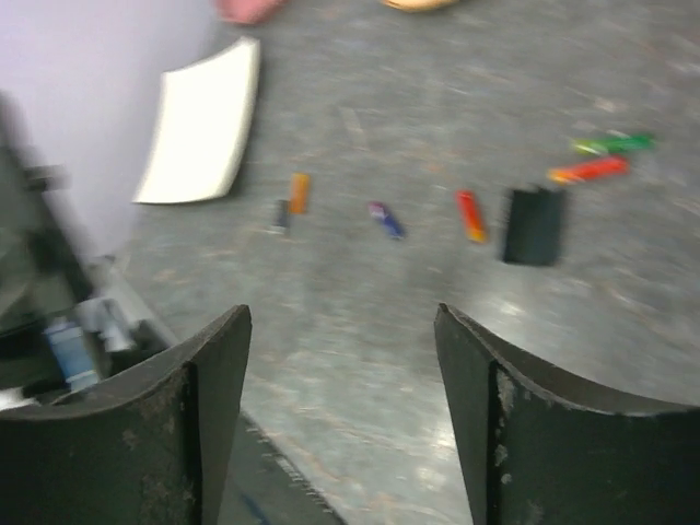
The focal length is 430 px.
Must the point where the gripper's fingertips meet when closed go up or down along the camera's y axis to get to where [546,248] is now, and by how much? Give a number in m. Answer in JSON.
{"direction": "up", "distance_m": 0.028}

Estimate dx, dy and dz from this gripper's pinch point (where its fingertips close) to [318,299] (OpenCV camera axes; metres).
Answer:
(-0.026, 0.016, 0.264)

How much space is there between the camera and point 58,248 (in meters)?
0.190

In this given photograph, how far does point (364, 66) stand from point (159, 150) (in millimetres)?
366

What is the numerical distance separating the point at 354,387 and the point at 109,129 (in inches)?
22.46

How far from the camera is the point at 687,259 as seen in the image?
24.7 cm

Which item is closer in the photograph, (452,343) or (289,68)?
(452,343)

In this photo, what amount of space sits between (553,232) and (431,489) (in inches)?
8.04

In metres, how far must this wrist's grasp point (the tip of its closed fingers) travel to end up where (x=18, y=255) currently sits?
0.149

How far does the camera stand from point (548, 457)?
0.223 feet

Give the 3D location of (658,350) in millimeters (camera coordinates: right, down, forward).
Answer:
(181, 51, 247)

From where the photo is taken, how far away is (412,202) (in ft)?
1.213

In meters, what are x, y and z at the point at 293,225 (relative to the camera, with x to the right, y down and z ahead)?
(-0.058, -0.039, 0.454)

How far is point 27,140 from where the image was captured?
1.947 feet

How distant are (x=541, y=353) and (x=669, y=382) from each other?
69mm

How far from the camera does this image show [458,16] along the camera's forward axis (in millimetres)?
379

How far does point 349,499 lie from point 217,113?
0.484m

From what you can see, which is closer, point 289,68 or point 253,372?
point 253,372

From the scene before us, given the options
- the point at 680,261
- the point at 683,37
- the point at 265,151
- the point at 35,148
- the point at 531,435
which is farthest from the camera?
the point at 35,148

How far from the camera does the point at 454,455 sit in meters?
0.305

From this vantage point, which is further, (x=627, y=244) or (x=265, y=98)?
(x=265, y=98)

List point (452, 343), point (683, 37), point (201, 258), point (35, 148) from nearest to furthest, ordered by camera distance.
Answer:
1. point (452, 343)
2. point (683, 37)
3. point (201, 258)
4. point (35, 148)

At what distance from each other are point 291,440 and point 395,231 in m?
0.217

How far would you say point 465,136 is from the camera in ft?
1.153

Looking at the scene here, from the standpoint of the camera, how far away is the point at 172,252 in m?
0.592

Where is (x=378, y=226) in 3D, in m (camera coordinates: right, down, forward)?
(0.028, -0.033, 0.386)

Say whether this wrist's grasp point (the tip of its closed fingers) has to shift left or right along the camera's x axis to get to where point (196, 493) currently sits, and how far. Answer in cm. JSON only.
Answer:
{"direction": "left", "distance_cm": 3.2}
